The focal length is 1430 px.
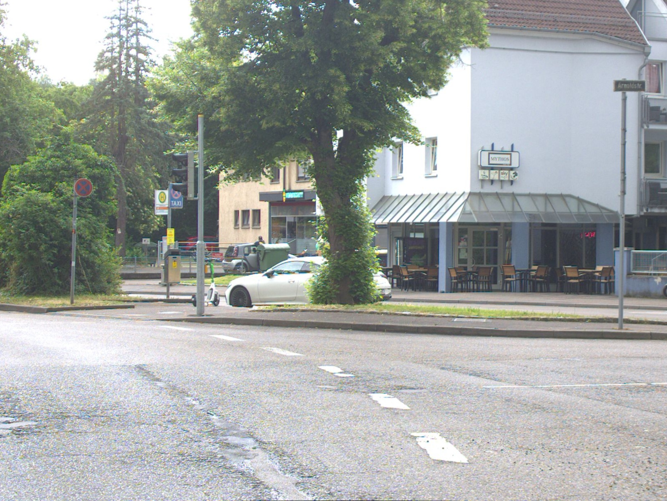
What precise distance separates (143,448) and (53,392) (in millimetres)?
3999

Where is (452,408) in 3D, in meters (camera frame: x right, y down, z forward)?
(1.10, 1.44, 13.14)

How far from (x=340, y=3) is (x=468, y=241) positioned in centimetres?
2468

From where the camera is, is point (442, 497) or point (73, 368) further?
point (73, 368)

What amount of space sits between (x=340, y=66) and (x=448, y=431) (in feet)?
59.5

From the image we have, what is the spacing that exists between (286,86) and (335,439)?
711 inches

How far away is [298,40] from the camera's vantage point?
31.8m

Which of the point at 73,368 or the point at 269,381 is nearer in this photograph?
the point at 269,381

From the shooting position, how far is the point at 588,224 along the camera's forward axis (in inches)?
2262

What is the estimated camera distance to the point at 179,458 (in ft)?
32.4

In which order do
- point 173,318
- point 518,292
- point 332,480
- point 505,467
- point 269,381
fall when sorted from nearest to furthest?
1. point 332,480
2. point 505,467
3. point 269,381
4. point 173,318
5. point 518,292

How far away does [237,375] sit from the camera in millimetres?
16030

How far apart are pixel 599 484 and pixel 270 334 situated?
49.1 feet

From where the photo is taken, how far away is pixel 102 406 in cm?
1300

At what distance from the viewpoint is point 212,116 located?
3027cm

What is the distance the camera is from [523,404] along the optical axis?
1367cm

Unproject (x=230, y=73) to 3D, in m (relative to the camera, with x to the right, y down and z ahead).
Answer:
(-2.18, -3.71, 30.13)

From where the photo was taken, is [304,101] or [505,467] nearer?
[505,467]

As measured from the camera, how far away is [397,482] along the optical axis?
908 centimetres

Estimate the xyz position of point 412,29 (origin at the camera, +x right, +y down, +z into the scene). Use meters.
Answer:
(1.53, -4.20, 27.39)

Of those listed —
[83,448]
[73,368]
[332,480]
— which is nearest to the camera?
[332,480]

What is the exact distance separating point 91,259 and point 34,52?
46.2 m

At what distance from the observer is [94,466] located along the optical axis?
9623 millimetres
